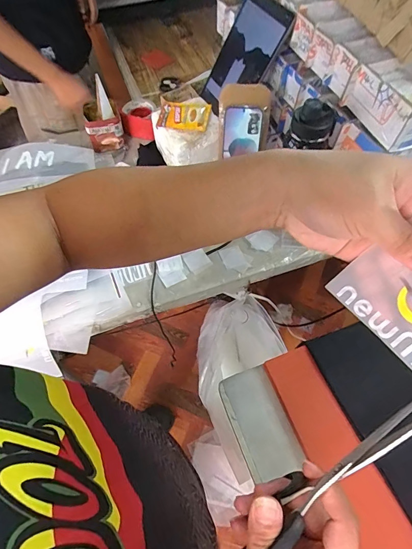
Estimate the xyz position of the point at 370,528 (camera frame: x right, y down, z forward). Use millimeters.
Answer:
(192, 295, 392)

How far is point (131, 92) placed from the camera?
1.306 meters

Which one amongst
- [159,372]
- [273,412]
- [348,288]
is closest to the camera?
[348,288]

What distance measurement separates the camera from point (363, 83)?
54.5 centimetres

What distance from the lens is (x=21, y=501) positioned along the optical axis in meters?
0.178

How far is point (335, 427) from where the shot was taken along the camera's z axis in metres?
0.444

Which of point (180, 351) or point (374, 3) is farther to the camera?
point (180, 351)

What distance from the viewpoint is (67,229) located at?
0.283 metres

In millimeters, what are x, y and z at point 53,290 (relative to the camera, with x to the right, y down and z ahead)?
(-285, 29, 632)

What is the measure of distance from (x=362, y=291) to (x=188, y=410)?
1193 mm

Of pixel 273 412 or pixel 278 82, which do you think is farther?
pixel 278 82

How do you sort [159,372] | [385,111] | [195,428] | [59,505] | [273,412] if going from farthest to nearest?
1. [159,372]
2. [195,428]
3. [385,111]
4. [273,412]
5. [59,505]

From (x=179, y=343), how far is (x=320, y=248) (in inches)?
48.82

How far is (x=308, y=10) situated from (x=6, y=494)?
2.685ft

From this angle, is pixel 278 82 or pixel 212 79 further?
pixel 212 79

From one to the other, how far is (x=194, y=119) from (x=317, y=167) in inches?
25.87

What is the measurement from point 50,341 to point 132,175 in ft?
1.592

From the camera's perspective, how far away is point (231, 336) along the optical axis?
867 mm

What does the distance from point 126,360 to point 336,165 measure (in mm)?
1334

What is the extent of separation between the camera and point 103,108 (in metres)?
0.875

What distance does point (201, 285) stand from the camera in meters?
0.706

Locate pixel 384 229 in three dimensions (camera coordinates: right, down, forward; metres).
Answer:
(0.110, -0.027, 0.208)

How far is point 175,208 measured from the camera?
0.256 meters
